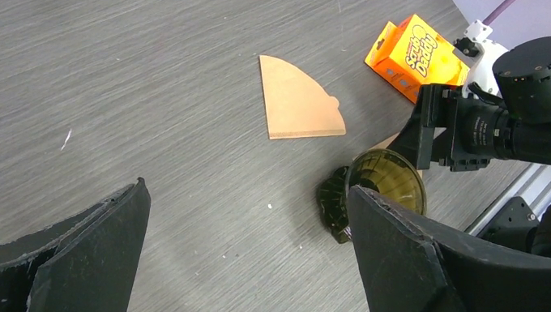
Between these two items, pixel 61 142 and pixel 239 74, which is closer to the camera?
pixel 61 142

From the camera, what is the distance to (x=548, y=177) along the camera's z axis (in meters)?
0.615

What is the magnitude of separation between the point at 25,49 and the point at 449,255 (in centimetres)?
45.8

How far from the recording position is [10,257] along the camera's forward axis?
7.2cm

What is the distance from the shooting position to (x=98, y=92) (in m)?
0.391

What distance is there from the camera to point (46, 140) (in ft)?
1.179

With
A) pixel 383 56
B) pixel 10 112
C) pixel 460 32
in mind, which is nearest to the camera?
pixel 10 112

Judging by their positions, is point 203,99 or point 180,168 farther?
point 203,99

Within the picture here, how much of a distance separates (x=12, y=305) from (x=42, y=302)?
0.40 inches

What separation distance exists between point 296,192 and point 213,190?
0.349 feet

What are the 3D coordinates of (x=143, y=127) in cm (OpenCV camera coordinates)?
(-15.4, -3.3, 39.9)

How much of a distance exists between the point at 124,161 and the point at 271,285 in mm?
218

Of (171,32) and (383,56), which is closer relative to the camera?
(171,32)

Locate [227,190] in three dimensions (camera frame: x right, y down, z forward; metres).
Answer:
(-0.058, 0.040, 0.416)

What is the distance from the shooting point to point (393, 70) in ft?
1.701

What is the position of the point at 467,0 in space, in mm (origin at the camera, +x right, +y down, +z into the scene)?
(352, -286, 652)

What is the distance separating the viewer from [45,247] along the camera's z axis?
0.259ft

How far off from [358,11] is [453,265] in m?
0.559

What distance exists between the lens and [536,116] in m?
0.320

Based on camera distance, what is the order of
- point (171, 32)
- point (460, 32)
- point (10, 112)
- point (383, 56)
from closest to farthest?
1. point (10, 112)
2. point (171, 32)
3. point (383, 56)
4. point (460, 32)

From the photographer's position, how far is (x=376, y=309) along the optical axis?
0.120 m

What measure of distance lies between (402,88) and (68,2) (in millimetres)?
470

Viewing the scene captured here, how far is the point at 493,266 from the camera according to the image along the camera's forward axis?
6.5cm
